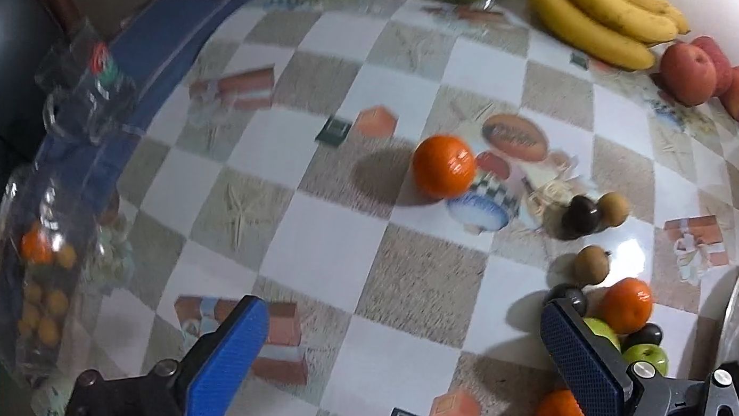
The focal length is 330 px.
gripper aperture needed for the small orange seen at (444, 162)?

3.9 cm wide.

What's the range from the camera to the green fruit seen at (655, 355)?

Roughly 12.8 cm from the viewpoint.

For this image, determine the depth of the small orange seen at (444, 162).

Depth: 18.7 cm.

